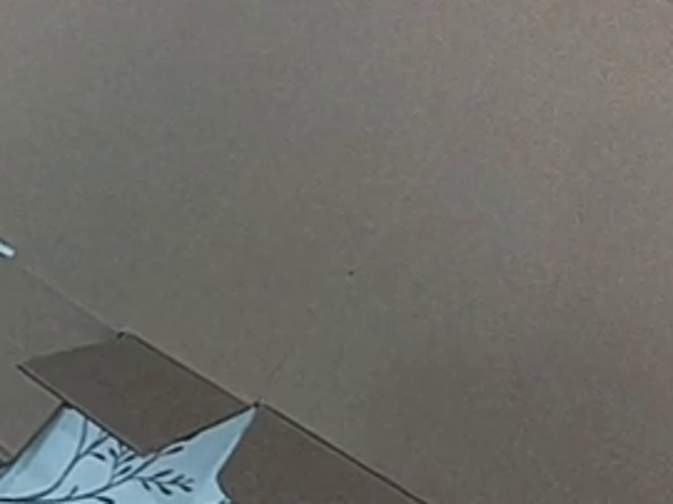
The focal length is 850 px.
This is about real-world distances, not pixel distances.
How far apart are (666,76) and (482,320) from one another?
0.143 m

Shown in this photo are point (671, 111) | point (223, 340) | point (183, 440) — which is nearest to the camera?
point (183, 440)

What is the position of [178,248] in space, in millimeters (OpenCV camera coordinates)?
(-60, -2, 319)

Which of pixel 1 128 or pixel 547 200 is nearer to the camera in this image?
pixel 547 200

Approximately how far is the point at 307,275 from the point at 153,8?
155 millimetres

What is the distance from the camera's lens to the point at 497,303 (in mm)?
303

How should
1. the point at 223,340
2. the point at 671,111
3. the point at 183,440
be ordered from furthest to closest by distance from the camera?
the point at 671,111 > the point at 223,340 > the point at 183,440

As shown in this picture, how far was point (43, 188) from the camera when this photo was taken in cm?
33.5

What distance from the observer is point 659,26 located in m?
0.358

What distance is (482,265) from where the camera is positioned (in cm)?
31.0

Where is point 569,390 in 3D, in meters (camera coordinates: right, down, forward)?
(0.082, 0.047, 0.288)

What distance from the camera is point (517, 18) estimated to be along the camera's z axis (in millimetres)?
361

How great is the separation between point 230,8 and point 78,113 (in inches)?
3.28

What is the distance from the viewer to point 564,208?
1.047 feet

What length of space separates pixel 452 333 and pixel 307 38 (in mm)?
146

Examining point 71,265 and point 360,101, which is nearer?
point 71,265

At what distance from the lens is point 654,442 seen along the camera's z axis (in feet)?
0.911

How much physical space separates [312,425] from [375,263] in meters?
0.065

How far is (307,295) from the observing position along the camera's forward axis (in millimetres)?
308

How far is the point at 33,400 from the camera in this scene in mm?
293

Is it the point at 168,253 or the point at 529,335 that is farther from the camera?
the point at 168,253

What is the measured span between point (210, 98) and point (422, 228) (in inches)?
4.16

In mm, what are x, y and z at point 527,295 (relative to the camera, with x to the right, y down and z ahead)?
(69, 15, 304)
